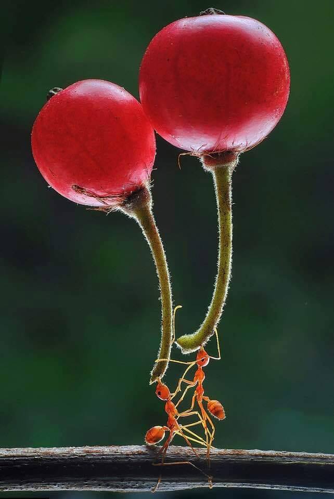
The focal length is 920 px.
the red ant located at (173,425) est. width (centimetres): 0.6
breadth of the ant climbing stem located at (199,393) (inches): 0.2
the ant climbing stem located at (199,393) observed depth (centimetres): 9.3
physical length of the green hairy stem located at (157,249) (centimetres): 1.8
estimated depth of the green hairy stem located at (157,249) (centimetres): 8.8
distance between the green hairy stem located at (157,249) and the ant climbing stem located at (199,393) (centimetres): 1.6
